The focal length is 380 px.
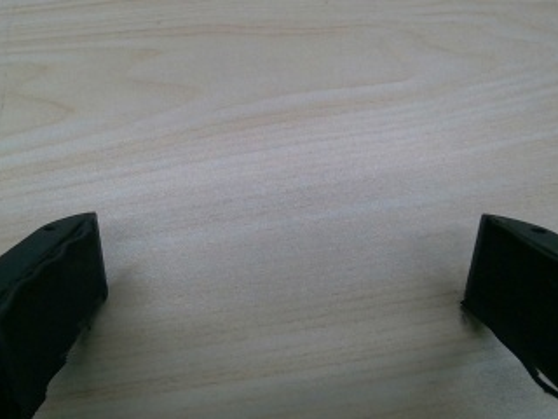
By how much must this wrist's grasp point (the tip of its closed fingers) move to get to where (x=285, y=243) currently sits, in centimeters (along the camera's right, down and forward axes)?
(0.1, 0.3, 0.6)

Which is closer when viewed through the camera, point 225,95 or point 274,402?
point 274,402

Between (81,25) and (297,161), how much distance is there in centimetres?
11.3

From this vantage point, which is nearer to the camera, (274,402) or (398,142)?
(274,402)

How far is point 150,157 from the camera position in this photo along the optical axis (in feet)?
0.421

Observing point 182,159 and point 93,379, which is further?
point 182,159

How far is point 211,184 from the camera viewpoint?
0.127 m

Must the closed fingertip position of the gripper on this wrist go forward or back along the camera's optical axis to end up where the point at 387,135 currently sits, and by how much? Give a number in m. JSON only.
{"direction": "forward", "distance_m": 0.028}

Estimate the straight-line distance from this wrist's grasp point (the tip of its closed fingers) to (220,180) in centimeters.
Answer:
3.1

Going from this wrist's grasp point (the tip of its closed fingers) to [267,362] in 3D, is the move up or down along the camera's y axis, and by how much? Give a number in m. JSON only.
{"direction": "down", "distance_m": 0.035}

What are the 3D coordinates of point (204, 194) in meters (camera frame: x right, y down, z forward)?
(-0.025, -0.005, 0.125)

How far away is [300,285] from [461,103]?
0.320 feet

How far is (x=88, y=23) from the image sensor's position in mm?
157

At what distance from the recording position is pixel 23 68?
142 millimetres

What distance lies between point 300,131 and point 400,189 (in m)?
0.040

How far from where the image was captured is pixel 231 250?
0.386 ft

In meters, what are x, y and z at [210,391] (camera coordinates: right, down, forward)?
(-0.018, 0.048, 0.099)

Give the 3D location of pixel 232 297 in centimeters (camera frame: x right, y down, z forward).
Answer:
(-1.4, 2.6, 11.1)

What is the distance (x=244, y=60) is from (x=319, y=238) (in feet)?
0.268

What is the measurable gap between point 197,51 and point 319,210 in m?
0.085

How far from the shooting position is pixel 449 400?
102mm

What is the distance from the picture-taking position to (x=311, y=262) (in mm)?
117

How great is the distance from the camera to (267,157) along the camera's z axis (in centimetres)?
13.4

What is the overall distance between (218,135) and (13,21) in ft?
0.359

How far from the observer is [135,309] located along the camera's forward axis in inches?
4.22
